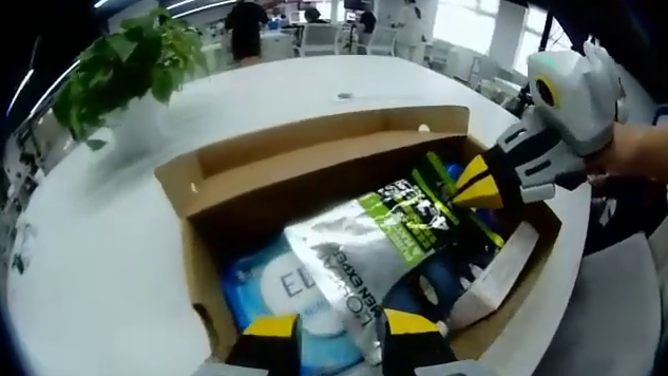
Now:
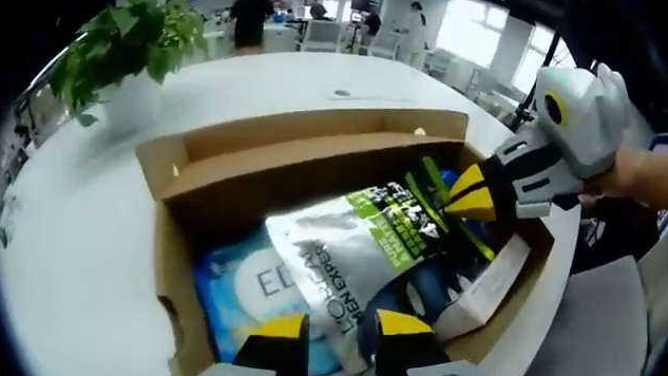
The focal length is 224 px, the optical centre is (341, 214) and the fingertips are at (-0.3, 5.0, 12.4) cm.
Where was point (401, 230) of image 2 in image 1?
[411, 226]
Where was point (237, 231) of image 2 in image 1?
[259, 240]
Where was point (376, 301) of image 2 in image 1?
[391, 295]
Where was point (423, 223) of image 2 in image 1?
[433, 217]
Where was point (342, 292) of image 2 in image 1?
[360, 288]
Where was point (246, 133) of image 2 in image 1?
[257, 145]
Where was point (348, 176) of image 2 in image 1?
[359, 179]
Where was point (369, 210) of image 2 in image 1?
[380, 210]
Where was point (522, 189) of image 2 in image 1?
[525, 173]
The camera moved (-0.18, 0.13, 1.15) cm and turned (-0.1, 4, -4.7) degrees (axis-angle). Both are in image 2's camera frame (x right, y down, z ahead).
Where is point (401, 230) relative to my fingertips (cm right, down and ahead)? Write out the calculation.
Same point in image 1: (411, 226)
Lens distortion: small
With the camera's turn undone = (411, 226) rotated by (0.1, -4, 4.7) degrees = (393, 230)
Disparity in x = 393 - 401 = -8 px, too small to triangulate
Depth by eye ≈ 16.4 cm
Right of the camera = (x - centre x) × depth / focal length = (401 - 341) × 16.4 / 224 = 4.4 cm
Down from the camera = (y - centre y) × depth / focal length = (230 - 214) × 16.4 / 224 = 1.2 cm
Offset = (right, down, depth) - fingertips = (4.4, 1.2, 16.4) - (-0.3, 5.0, 12.4) = (4.7, -3.8, 4.0) cm
Would closing now pinch that exact spot? no
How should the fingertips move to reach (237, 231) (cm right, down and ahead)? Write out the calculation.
Same point in image 1: (259, 240)
Lens distortion: small
With the camera's turn undone = (259, 240) rotated by (0.1, -4, 4.7) degrees = (239, 233)
Disparity in x = 239 - 237 = 2 px, too small to triangulate
Depth by eye ≈ 14.9 cm
Right of the camera ≈ -7.5 cm
Down from the camera ≈ 1.2 cm
Offset = (right, down, depth) - fingertips = (-7.5, 1.2, 14.9) - (-0.3, 5.0, 12.4) = (-7.2, -3.8, 2.5) cm
Would closing now pinch that exact spot? no
